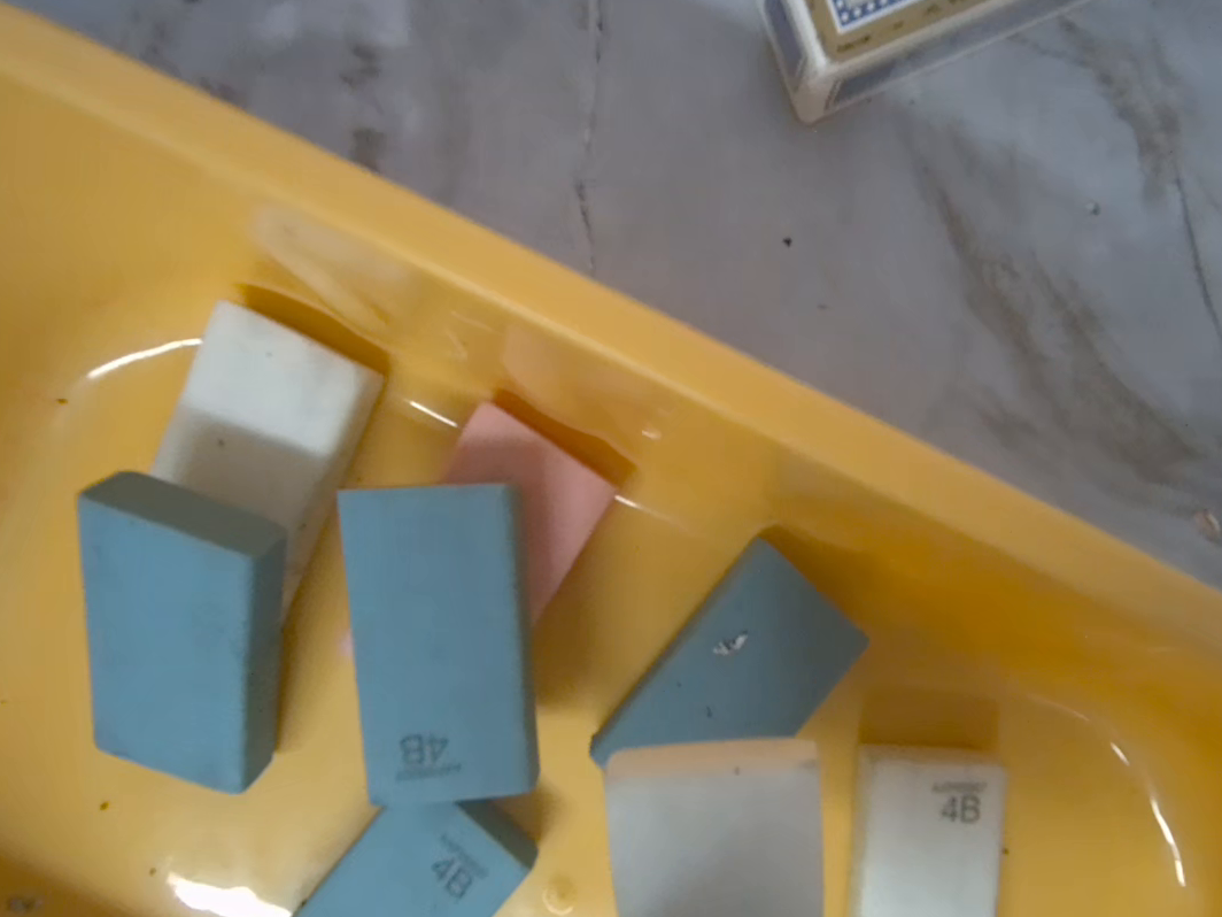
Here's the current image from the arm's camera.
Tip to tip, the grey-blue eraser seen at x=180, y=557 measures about 4 cm.
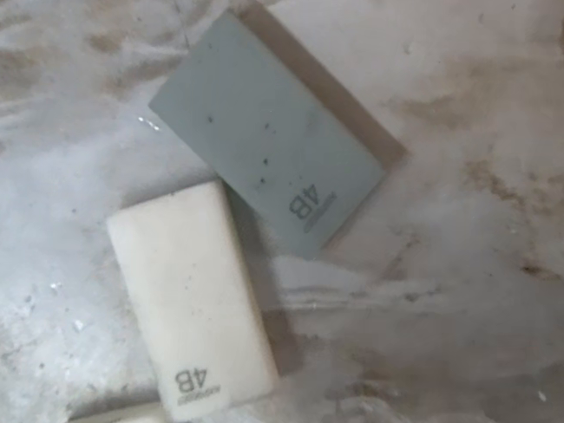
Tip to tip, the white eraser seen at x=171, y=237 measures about 4 cm.
